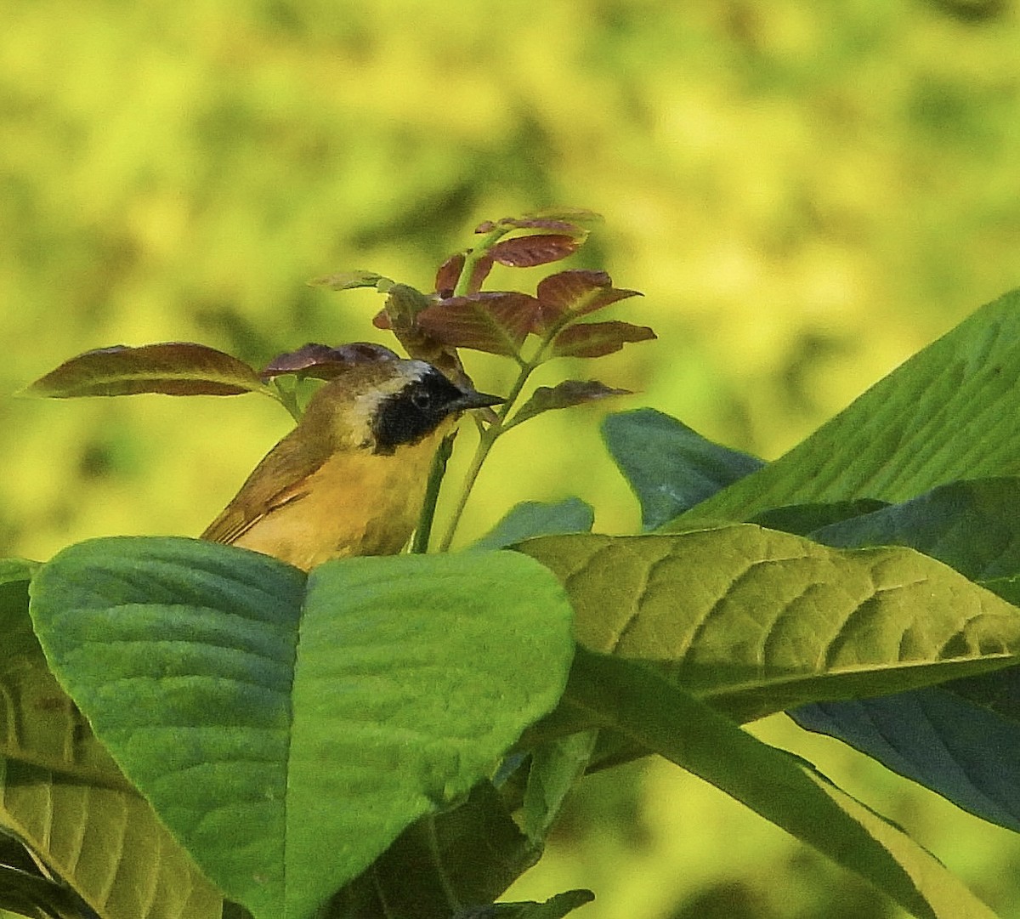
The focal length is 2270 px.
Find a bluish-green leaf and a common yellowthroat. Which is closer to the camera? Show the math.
Bluish-green leaf: pixel (669, 463), depth ≈ 44.0 cm
Common yellowthroat: pixel (348, 466), depth ≈ 51.4 cm
Depths: 44.0 < 51.4
Closer: bluish-green leaf
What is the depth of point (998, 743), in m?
0.36
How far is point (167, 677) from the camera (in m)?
0.29
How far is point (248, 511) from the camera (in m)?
0.51
